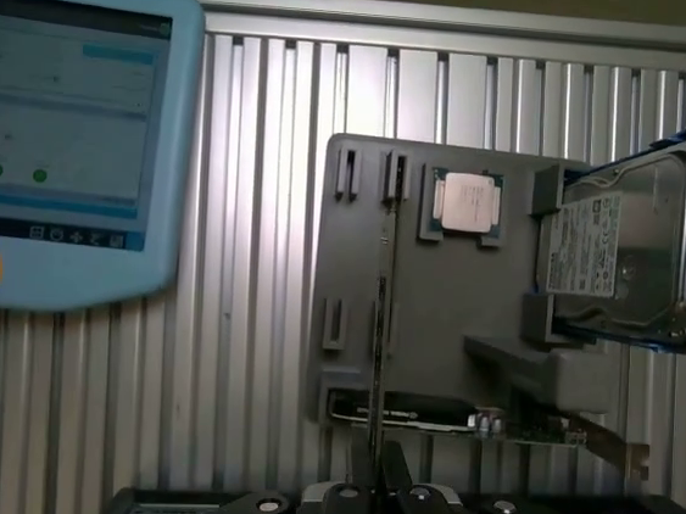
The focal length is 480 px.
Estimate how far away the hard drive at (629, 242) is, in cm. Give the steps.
Physical size: about 10.5 cm
Opposite edges: (629, 158), (629, 341)
Size in pixels = 341 - 158 = 183 px
Depth = focal length * physical size / size in pixels = 480 * 10.5 / 183 = 27.5 cm
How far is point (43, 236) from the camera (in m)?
0.318
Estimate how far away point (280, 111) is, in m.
0.366
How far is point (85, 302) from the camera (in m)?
0.315
